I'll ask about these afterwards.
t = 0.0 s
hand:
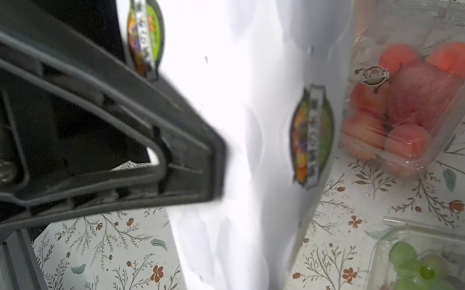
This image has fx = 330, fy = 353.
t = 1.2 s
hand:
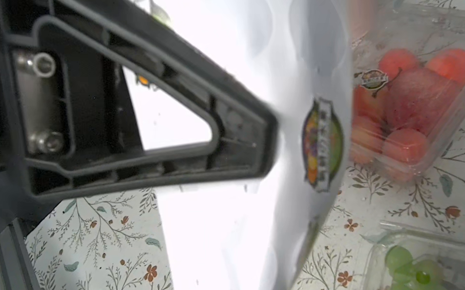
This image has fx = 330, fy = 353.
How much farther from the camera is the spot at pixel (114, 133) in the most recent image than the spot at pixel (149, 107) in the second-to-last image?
0.026m
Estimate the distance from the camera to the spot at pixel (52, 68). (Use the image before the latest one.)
0.089m
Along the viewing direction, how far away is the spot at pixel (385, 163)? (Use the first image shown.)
0.304m
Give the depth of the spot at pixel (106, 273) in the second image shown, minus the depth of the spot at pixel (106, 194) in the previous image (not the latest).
0.317m
